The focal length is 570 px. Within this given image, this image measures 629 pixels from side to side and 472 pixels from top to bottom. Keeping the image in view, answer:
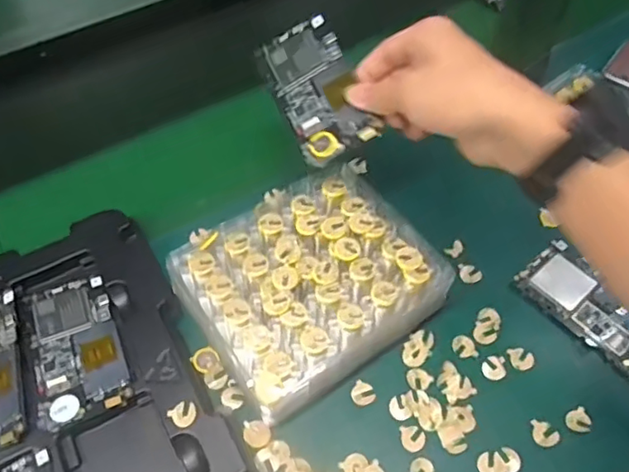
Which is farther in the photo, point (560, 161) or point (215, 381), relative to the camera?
point (215, 381)

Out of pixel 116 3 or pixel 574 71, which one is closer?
pixel 574 71

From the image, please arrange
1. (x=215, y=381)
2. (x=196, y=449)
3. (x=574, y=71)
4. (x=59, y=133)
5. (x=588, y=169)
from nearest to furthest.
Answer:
(x=588, y=169) → (x=196, y=449) → (x=215, y=381) → (x=574, y=71) → (x=59, y=133)

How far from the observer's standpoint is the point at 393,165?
23.30 inches

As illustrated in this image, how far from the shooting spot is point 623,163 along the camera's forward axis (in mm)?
330

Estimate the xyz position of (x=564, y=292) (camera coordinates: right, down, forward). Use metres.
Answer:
(0.206, 0.046, 0.472)

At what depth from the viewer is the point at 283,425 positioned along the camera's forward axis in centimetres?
41.5

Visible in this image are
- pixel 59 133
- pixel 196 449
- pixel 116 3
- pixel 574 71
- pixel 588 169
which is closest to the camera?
pixel 588 169

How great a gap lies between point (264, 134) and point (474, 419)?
1.194ft

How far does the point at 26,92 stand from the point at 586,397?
70.3cm

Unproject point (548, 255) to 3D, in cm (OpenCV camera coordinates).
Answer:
(20.0, 1.7, 49.3)

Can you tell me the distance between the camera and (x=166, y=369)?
16.54 inches

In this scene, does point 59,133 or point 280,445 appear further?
point 59,133

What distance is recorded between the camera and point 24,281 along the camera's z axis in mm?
469

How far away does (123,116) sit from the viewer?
77.1cm

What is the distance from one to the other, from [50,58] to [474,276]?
1.897 ft

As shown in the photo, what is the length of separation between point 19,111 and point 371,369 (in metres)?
0.56

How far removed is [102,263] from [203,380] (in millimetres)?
139

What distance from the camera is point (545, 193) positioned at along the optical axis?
358 mm

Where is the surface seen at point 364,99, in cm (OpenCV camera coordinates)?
(3.8, -10.4, 43.9)

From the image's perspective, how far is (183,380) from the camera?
41.9 cm

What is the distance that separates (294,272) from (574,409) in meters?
0.23

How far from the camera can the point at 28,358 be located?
424 mm
